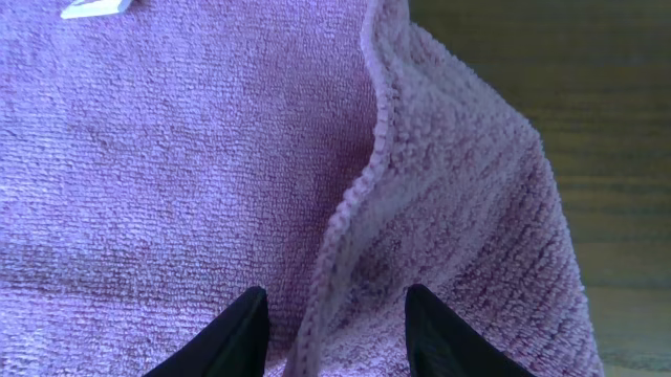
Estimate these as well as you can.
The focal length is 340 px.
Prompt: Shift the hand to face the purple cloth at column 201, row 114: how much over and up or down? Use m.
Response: Left by 0.05m, up by 0.05m

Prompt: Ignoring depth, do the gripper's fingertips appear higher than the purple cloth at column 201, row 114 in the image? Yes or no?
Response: No

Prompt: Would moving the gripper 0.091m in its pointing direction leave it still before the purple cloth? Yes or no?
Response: No

